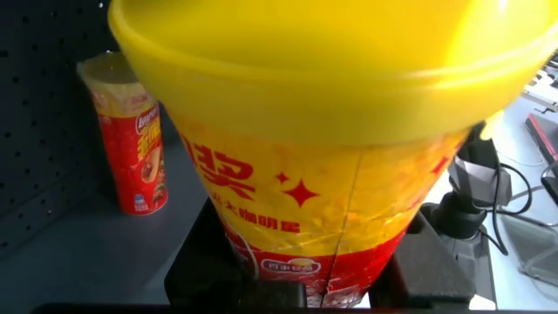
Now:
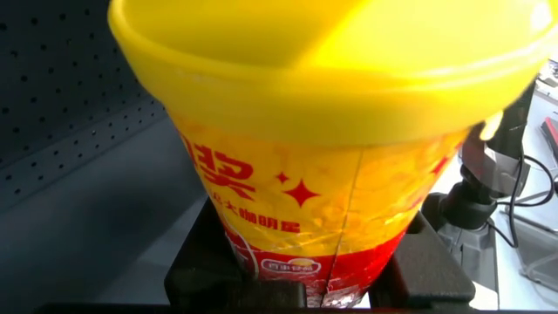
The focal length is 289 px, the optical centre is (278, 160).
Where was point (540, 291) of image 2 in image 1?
[540, 287]
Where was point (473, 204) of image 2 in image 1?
[464, 214]
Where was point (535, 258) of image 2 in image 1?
[533, 254]
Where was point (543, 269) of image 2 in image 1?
[542, 265]
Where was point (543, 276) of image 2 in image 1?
[542, 271]
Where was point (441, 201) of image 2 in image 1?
[433, 212]
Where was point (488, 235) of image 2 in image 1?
[481, 244]
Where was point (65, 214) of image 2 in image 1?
[58, 262]
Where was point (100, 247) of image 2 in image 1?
[95, 293]
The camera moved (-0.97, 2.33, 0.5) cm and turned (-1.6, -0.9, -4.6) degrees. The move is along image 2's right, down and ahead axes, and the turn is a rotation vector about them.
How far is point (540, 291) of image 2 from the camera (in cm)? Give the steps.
In image 1: (540, 287)
Lens distortion: small
With the camera's turn undone = (540, 287) rotated by (1.6, 0.9, 4.6) degrees = (534, 300)
Parallax in y = 300 − 291 = 9 px, too small to triangulate
Depth by eye ≈ 68.3 cm
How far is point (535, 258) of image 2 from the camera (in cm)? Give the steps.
In image 1: (533, 254)
Lens distortion: small
With the camera's turn undone = (533, 254) rotated by (1.6, 0.9, 4.6) degrees = (531, 267)
Parallax in y = 267 − 258 = 9 px, too small to triangulate
Depth by eye ≈ 72.6 cm
